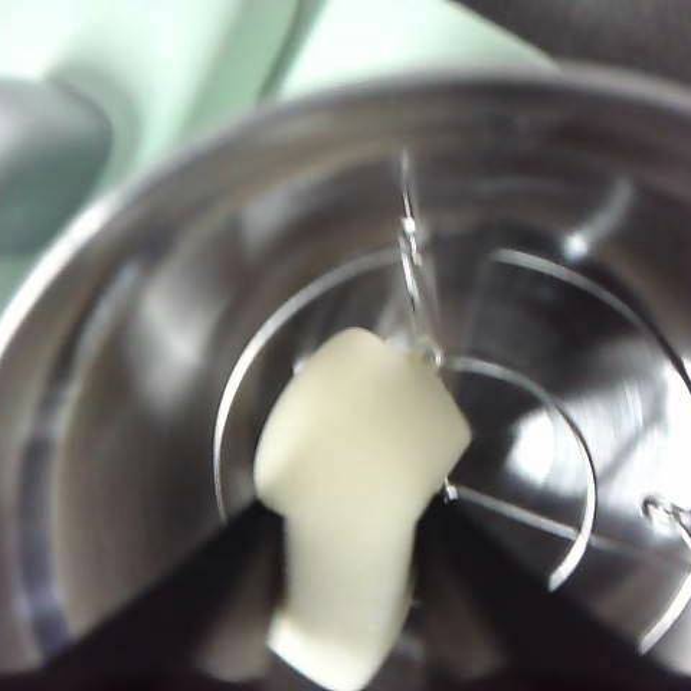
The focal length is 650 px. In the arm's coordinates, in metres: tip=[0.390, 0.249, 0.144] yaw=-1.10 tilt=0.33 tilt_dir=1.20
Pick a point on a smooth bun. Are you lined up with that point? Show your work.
Smooth bun: at (356, 481)
Spot straight below the gripper: (350, 499)
Offset right in the picture ≈ 0.005 m
Offset up in the picture ≈ 0.011 m
Picture right, in the arm's axes = (cos(yaw), sin(yaw)) = (cos(-1.10), sin(-1.10)) = (0.454, -0.891)
Picture up, in the arm's axes = (-sin(yaw), cos(yaw)) = (0.891, 0.454)
Move = offset right × picture right + offset up × picture up = 0.005 × (0.454, -0.891) + 0.011 × (0.891, 0.454) = (0.012, 0.001) m
Goal = tip + move = (0.390, 0.249) + (0.012, 0.001) = (0.402, 0.250) m
Length of the move = √(0.012² + 0.001²) = 0.012 m
Lined up (within 0.02 m)? 0.012 < 0.02, so yes
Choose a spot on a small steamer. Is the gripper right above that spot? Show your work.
Small steamer: at (62, 475)
Spot straight below the gripper: (350, 499)
Offset right in the picture ≈ -0.051 m
Offset up in the picture ≈ 0.005 m
Picture right, in the arm's axes = (cos(yaw), sin(yaw)) = (cos(-1.10), sin(-1.10)) = (0.454, -0.891)
Picture up, in the arm's axes = (-sin(yaw), cos(yaw)) = (0.891, 0.454)
Move = offset right × picture right + offset up × picture up = -0.051 × (0.454, -0.891) + 0.005 × (0.891, 0.454) = (-0.019, 0.048) m
Goal = tip + move = (0.390, 0.249) + (-0.019, 0.048) = (0.371, 0.297) m
Length of the move = √((-0.019)² + 0.048²) = 0.052 m
Lined up (within 0.02 m)? 0.052 ≥ 0.02, so no
